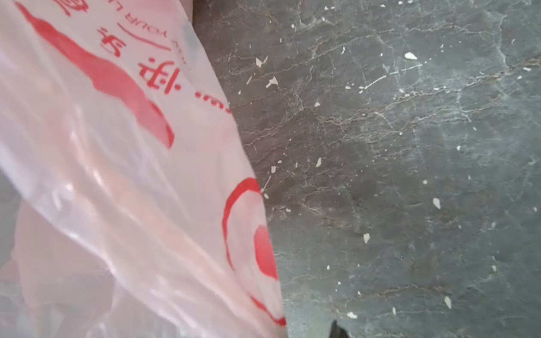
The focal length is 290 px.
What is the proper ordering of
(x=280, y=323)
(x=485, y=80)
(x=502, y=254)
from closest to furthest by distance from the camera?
1. (x=280, y=323)
2. (x=502, y=254)
3. (x=485, y=80)

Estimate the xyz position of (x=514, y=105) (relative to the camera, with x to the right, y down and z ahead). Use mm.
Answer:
(158, -38, 170)

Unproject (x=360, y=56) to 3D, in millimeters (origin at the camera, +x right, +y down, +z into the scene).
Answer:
(71, -82, 221)

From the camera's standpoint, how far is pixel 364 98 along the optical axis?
0.212 metres

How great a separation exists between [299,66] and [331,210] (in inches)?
4.52

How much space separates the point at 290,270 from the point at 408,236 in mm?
83

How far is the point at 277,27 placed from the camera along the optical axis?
25.9 centimetres

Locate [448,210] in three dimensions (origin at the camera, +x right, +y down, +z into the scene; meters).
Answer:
(0.113, 0.024, 0.171)

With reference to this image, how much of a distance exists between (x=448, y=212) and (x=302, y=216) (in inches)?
3.83

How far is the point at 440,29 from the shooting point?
201mm

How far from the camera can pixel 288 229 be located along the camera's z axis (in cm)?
21.1

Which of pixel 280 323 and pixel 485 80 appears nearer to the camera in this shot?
pixel 280 323

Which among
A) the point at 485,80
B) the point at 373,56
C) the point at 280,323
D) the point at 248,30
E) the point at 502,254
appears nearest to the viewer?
the point at 280,323

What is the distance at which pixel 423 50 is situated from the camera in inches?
7.98

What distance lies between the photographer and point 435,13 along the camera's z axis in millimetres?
206

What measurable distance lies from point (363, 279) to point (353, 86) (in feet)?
0.430

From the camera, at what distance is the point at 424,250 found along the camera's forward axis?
0.171 metres

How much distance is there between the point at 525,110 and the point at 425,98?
0.197 feet

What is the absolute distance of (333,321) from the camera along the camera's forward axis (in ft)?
0.600

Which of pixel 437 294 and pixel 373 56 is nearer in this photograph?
pixel 437 294

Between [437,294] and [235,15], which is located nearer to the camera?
[437,294]

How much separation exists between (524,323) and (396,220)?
3.33 inches

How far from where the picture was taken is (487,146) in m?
0.171
